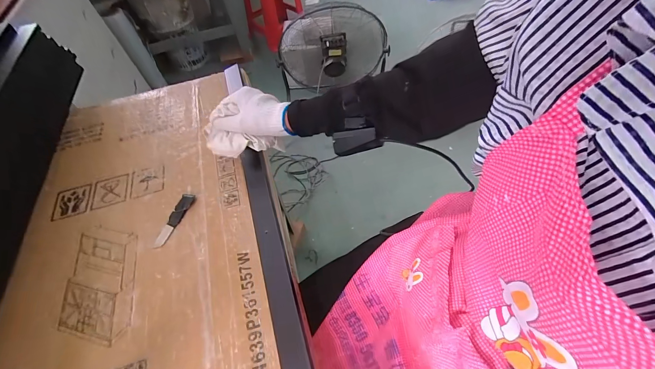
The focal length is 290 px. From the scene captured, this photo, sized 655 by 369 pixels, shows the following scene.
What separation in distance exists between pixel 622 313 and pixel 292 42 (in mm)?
1583

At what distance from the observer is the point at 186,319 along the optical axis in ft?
1.294

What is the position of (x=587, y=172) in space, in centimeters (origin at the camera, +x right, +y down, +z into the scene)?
(15.6, -0.7, 17.4)

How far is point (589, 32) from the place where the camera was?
0.544ft

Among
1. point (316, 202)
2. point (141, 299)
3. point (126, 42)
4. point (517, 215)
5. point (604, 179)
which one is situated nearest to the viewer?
point (604, 179)

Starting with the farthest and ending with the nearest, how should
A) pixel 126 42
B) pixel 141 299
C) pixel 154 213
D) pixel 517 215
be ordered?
pixel 126 42
pixel 154 213
pixel 141 299
pixel 517 215

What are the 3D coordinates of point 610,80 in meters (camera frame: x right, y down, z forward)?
(0.122, -0.045, 0.125)

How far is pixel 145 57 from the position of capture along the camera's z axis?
5.231 feet

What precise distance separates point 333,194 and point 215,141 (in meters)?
0.887

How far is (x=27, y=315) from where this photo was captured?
0.407 meters

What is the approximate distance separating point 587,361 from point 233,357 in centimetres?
35.0

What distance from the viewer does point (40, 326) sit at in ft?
1.307

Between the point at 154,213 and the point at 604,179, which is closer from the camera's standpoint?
the point at 604,179

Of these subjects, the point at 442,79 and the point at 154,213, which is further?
the point at 154,213

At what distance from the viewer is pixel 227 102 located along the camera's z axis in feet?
1.556

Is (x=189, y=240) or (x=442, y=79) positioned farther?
(x=189, y=240)

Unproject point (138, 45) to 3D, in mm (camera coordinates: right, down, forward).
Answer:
(-996, -736, 1538)

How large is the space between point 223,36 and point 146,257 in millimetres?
1798

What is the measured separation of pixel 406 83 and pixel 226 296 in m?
0.374

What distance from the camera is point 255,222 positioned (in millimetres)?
463

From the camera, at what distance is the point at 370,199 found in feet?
4.179

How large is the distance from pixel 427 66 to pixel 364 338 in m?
0.388

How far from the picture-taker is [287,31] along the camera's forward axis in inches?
52.82
